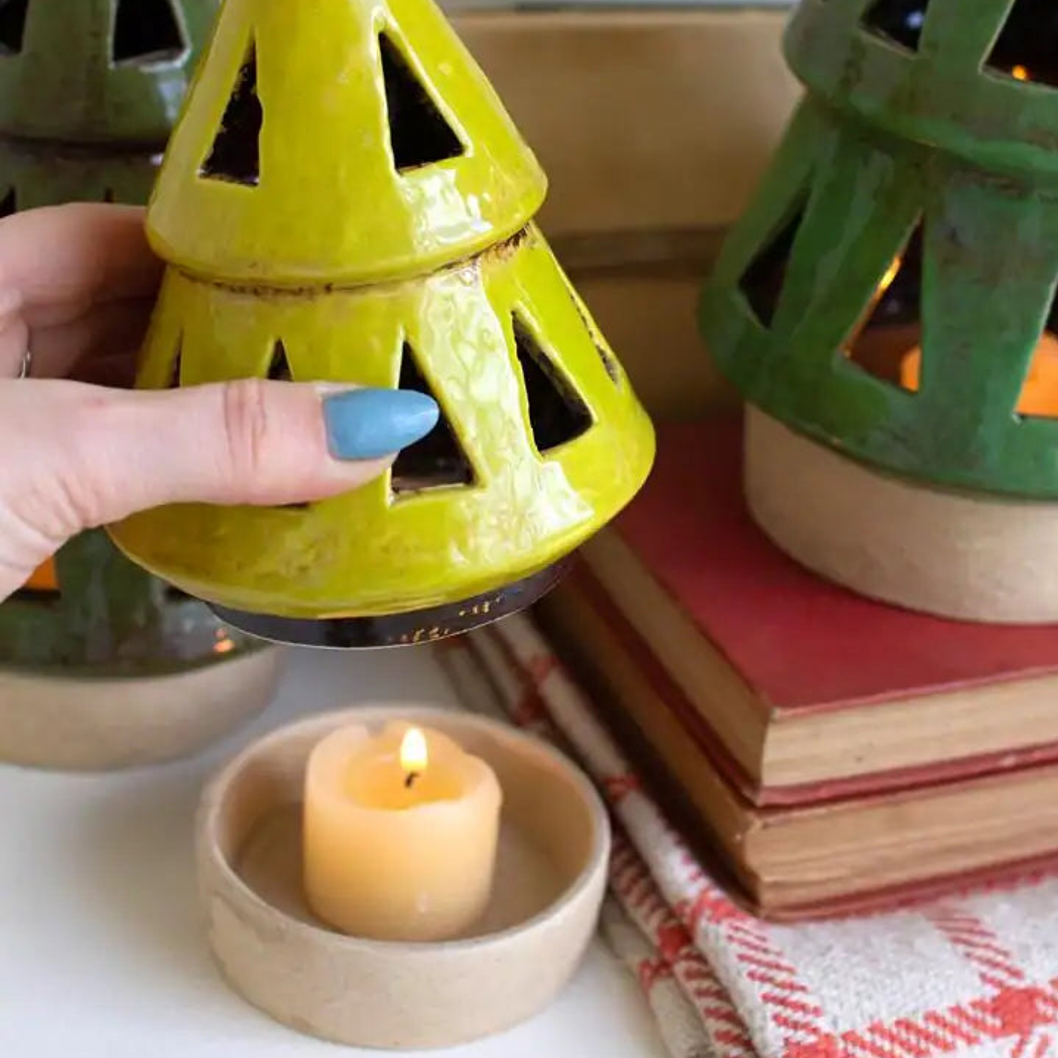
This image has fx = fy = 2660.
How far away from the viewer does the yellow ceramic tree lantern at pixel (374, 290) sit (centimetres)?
It's about 53.2 centimetres away.
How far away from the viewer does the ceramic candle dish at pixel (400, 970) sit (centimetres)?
It's about 59.6 centimetres away.
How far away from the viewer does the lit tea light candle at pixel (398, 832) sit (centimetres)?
It's about 61.7 centimetres away.
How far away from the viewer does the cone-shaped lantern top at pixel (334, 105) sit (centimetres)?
It's about 52.5 centimetres away.
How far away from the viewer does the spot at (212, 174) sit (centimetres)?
It's about 54.1 centimetres away.
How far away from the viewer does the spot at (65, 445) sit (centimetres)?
It's about 52.8 centimetres away.
